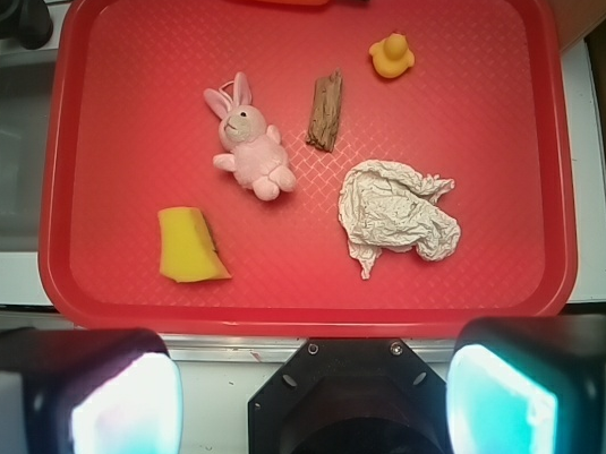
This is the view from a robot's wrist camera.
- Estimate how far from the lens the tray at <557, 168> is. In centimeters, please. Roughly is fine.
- 28 cm
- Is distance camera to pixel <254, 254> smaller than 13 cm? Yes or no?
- no
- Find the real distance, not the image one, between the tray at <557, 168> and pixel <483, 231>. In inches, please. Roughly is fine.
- 3 in
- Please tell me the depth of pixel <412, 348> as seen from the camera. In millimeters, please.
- 279 mm
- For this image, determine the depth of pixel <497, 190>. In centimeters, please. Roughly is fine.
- 29 cm
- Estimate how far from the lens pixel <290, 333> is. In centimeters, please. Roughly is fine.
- 27 cm
